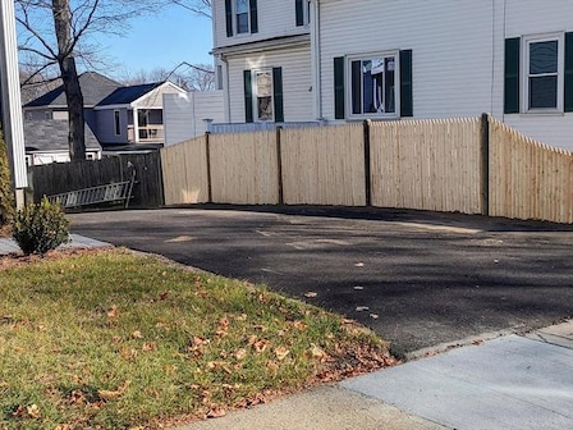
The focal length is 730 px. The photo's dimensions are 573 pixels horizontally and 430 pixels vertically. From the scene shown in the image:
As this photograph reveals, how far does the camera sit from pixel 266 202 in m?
17.4

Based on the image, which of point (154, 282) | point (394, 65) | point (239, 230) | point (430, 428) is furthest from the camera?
point (394, 65)

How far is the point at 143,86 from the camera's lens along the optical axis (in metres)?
48.7

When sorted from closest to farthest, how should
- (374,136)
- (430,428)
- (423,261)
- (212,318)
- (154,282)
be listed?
1. (430,428)
2. (212,318)
3. (154,282)
4. (423,261)
5. (374,136)

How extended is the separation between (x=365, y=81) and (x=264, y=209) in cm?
533

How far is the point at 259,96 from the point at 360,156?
10.5 meters

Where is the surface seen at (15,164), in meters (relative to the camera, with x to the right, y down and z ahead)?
(-4.79, -0.89, 12.81)

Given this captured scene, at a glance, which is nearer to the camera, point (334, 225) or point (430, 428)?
point (430, 428)

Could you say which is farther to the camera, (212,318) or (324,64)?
(324,64)

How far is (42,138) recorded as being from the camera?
39.9 m

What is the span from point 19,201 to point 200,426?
29.7 ft

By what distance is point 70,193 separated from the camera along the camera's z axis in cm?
2493

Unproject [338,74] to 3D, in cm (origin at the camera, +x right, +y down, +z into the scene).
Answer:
(139, -376, 1955)

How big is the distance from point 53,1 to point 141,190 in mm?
11407

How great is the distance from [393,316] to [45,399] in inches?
129

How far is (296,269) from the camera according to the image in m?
8.75

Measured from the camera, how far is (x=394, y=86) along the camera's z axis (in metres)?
18.5

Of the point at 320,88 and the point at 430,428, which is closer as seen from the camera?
the point at 430,428

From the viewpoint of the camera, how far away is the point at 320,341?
6.03 metres

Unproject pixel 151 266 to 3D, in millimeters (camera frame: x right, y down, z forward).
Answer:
(-1582, 607, 8502)

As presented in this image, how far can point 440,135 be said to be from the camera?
13604 mm

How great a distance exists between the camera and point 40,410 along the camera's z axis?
4576mm

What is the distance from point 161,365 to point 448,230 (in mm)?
7346
